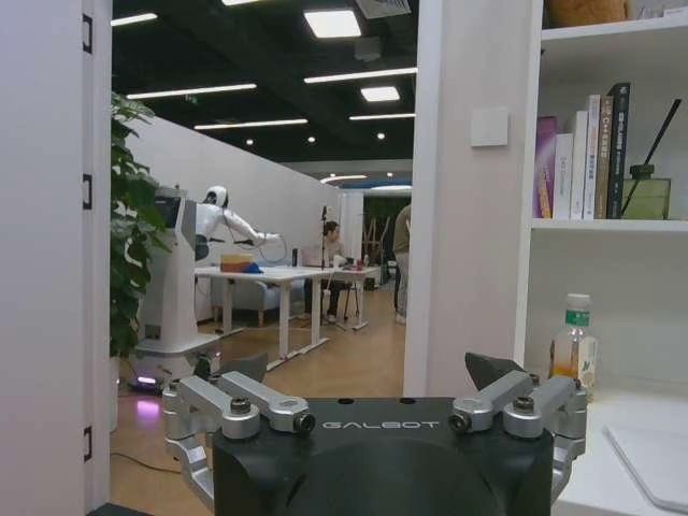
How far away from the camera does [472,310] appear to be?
1.091 m

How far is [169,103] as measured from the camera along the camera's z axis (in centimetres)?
806.8

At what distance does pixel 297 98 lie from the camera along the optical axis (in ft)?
23.447

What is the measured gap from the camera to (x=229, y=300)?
4.375 meters

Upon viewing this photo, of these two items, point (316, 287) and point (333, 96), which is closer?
point (316, 287)

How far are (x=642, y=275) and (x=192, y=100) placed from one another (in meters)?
8.157

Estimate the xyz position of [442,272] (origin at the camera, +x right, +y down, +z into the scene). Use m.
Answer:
(0.256, 0.027, 1.110)

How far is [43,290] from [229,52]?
5342 mm

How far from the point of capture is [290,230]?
6556 mm

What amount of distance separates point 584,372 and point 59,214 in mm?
1570

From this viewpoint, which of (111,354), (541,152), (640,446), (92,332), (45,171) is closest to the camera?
(640,446)

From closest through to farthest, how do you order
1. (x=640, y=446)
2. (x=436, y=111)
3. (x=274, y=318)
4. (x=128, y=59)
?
1. (x=640, y=446)
2. (x=436, y=111)
3. (x=274, y=318)
4. (x=128, y=59)

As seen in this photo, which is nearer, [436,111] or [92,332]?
[436,111]

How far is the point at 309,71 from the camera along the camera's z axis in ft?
21.614

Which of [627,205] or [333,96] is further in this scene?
[333,96]

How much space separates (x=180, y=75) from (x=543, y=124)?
7754 millimetres

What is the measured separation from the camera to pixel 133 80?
7484mm

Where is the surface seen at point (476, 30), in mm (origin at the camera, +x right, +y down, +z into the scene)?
(332, -581, 1057)

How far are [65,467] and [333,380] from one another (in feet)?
6.602

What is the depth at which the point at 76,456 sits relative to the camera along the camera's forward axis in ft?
4.868

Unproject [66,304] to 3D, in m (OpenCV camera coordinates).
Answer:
(-0.947, 0.145, 1.431)

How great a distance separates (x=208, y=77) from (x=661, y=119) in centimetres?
741.9

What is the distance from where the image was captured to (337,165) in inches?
284.48
